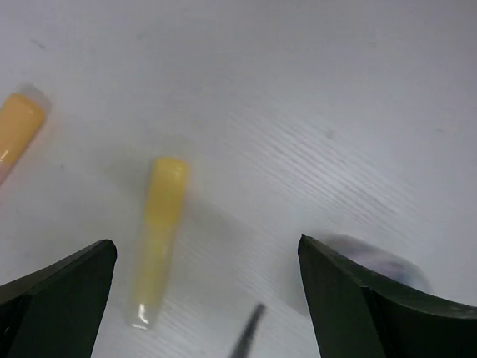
**Question:** If the orange highlighter seen at (18, 120) is nudged a bit to the left in the camera view, does the horizontal gap between it and the yellow highlighter seen at (167, 191) shrink?
**Answer:** No.

**Question:** If this photo were rotated 90 degrees clockwise, would the orange highlighter seen at (18, 120) be above or below the yellow highlighter seen at (167, 191)?
**Answer:** Above.

**Question:** If you rotated this photo by 180 degrees, would the yellow highlighter seen at (167, 191) be the higher of the two, compared with the orange highlighter seen at (18, 120)?
**Answer:** Yes.

